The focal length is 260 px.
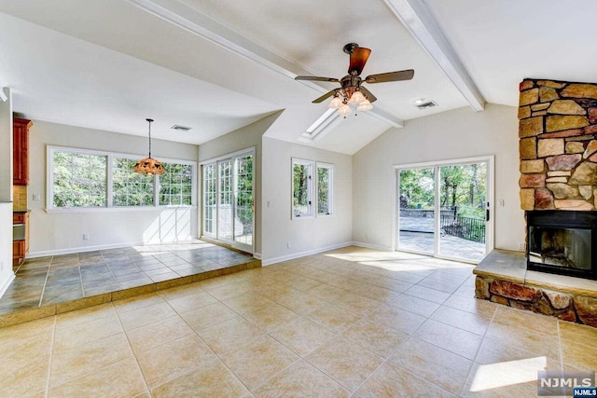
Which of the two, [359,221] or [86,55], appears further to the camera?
[359,221]

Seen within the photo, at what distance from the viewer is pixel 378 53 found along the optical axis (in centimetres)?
300

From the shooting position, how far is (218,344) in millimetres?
2326

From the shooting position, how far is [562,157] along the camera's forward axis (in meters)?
3.27

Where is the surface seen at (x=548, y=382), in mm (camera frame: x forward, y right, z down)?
(1852, 1814, 1331)

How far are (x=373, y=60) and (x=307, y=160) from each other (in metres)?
2.86

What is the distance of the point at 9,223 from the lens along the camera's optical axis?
3.58 meters

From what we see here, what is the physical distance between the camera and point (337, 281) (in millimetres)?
4035

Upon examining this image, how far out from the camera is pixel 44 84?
3439 mm

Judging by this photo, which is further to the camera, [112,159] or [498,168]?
[112,159]

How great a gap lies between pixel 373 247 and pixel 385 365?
180 inches

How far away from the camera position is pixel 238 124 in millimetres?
5266

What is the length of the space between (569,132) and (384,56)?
2.55m

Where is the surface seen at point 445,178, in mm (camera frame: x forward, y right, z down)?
(5344, 3071, -429)

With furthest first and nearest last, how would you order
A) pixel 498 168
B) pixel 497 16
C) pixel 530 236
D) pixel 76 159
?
pixel 76 159
pixel 498 168
pixel 530 236
pixel 497 16

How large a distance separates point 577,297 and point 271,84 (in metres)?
4.36

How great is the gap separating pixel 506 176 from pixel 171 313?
5645 mm

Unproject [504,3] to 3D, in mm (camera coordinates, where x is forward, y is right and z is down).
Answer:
(2053, 1651, -1573)

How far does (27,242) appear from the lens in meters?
4.73

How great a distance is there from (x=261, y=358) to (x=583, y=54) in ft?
13.9

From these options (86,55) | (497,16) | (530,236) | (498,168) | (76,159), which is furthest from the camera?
(76,159)

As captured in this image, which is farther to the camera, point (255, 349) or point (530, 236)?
point (530, 236)

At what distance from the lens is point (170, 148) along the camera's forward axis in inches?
261
